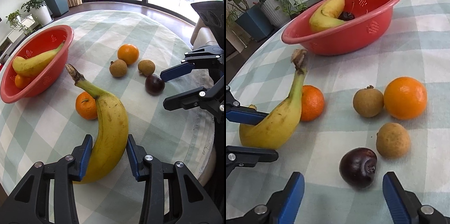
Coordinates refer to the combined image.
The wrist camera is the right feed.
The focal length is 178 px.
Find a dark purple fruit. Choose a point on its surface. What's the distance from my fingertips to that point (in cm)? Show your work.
Where the fingertips would meet: pixel (343, 179), depth ≈ 12.9 cm
Dark purple fruit: pixel (358, 168), depth ≈ 12.2 cm
Forward = object depth - fingertip depth = 12.2 - 12.9 = -0.7 cm
Right of the fingertips ≈ 1.0 cm
Down from the fingertips ≈ -1.0 cm
Distance = √(forward² + right² + down²) = √((-0.7)² + 1.0² + (-1.0)²) = 1.6 cm
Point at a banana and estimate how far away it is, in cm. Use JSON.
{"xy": [322, 23], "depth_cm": 18.7}
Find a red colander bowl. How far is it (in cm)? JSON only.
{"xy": [371, 31], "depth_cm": 19.5}
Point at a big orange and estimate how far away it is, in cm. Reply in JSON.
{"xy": [405, 97], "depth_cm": 12.9}
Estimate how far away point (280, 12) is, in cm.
182.4
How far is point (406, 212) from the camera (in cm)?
7.6
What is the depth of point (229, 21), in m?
2.04
